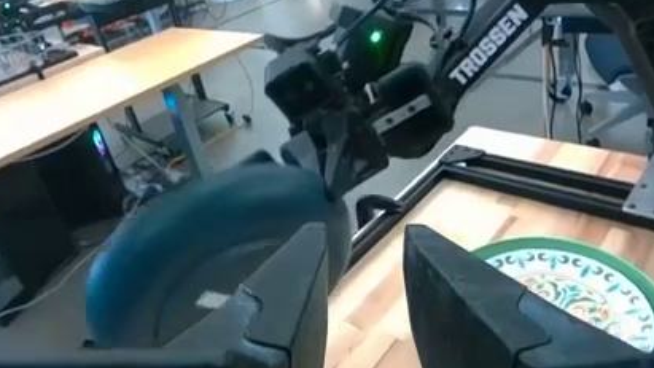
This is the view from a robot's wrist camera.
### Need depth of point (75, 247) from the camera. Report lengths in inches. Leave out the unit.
96.3

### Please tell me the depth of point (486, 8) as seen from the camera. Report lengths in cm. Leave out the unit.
49.8

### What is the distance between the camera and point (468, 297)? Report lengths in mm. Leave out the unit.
73

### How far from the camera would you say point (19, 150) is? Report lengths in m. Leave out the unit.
1.586

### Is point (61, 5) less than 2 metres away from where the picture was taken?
No.

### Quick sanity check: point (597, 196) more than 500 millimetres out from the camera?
Yes.

